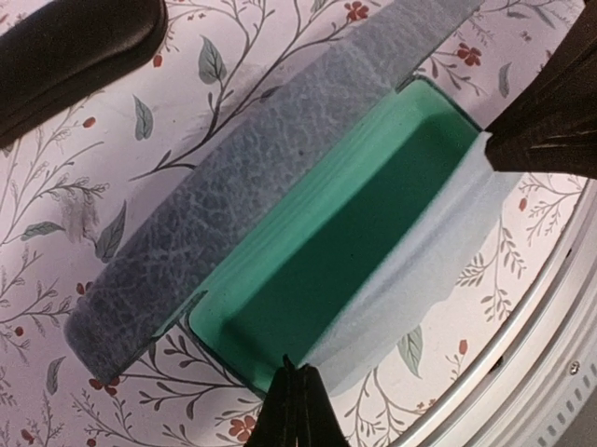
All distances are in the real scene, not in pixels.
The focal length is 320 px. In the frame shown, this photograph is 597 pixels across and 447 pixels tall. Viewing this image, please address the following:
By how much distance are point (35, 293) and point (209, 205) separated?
0.155 m

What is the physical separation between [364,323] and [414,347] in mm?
59

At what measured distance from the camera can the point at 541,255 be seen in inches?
5.91

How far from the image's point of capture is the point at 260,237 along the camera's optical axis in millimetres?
137

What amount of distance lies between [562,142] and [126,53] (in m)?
0.193

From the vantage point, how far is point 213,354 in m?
0.121

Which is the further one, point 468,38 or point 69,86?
point 468,38

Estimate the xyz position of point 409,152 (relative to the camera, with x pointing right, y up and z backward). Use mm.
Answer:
(55, 33, -147)

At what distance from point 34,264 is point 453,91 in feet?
0.827

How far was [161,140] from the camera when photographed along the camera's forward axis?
14.3 centimetres

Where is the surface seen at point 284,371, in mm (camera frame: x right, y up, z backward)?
(-3, -45, -86)

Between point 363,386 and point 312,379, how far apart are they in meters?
0.074

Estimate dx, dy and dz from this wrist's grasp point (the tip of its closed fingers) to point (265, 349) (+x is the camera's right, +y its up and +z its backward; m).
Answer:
(-0.014, -0.007, -0.042)

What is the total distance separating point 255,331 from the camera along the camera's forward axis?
5.34 inches

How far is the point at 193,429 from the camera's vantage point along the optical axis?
0.133 m

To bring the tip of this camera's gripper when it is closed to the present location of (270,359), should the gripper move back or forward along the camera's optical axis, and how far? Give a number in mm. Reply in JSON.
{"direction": "forward", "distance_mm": 41}

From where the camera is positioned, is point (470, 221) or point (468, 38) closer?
point (470, 221)

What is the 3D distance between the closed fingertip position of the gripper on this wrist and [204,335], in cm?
4.9

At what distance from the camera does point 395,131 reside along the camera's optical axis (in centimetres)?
14.6

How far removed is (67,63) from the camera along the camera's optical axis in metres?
0.112

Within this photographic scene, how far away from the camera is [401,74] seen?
64 mm

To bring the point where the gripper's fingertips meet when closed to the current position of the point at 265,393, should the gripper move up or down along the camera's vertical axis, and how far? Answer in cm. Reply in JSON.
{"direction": "down", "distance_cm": 2.4}

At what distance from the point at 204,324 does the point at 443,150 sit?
0.141 meters

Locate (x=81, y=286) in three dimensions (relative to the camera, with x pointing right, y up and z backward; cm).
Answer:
(-10.9, -3.4, -13.5)
